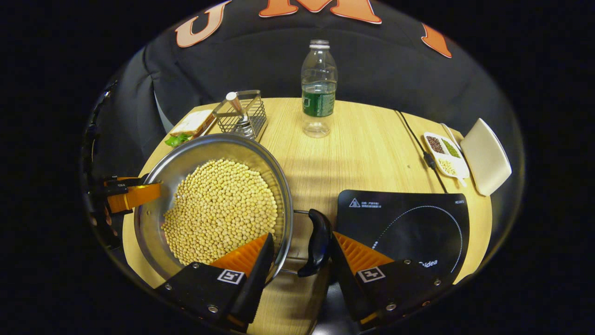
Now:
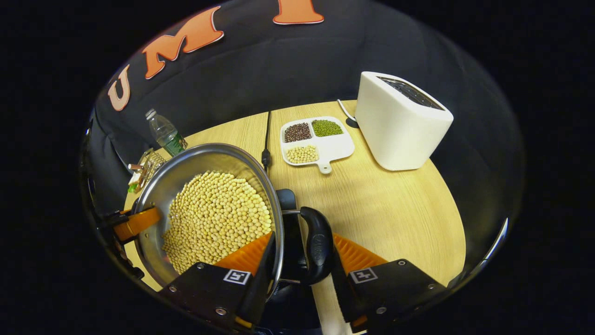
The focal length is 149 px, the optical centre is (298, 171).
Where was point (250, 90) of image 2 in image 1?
hidden
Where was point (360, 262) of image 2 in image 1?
on the gripper
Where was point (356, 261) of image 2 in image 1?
on the gripper
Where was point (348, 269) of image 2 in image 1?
on the gripper
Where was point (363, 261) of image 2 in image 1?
on the gripper
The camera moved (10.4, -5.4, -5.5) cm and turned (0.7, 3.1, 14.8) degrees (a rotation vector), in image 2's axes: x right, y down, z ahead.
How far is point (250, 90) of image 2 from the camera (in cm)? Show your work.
Same point in image 1: hidden, so can't triangulate
Estimated depth ≈ 44.0 cm
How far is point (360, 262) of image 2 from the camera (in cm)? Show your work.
Same point in image 1: it moves with the camera, so can't triangulate
Estimated depth ≈ 8.0 cm
